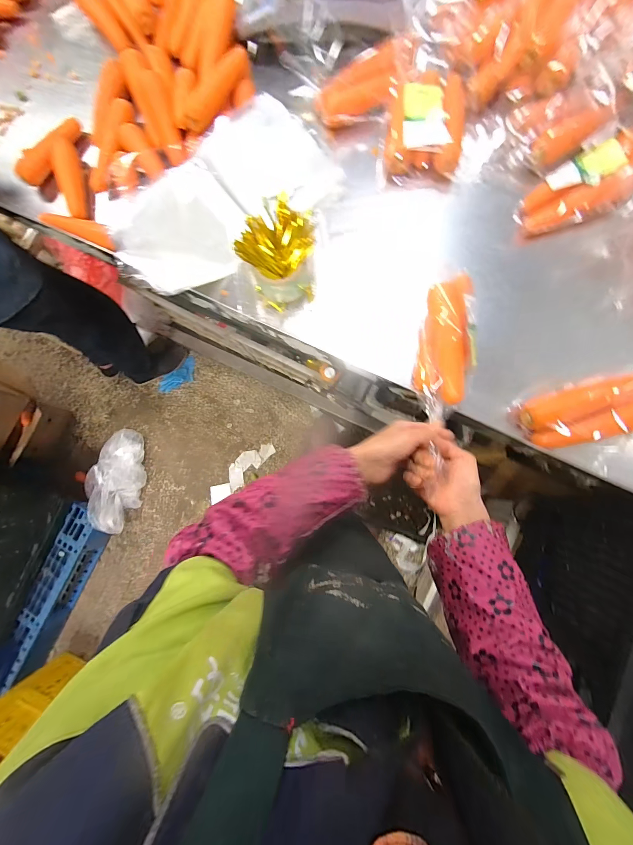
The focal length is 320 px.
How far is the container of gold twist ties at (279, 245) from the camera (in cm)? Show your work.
Opposite edges: (280, 194), (280, 312)
Real span: about 19.3 cm
Apparent span = 312 - 194 = 118 px
Depth = focal length * real span / apparent span = 320 * 19.3 / 118 = 52.3 cm
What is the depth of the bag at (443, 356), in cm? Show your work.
Opposite edges: (459, 274), (435, 422)
Real span: about 21.6 cm
Apparent span = sqrt((459 - 435)^2 + (422 - 274)^2) = 150 px
Depth = focal length * real span / apparent span = 320 * 21.6 / 150 = 46.1 cm
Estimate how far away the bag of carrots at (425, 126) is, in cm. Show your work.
Opposite edges: (431, 71), (432, 177)
Real span: about 18.0 cm
Apparent span = sqrt((432 - 431)^2 + (177 - 71)^2) = 106 px
Depth = focal length * real span / apparent span = 320 * 18.0 / 106 = 54.3 cm
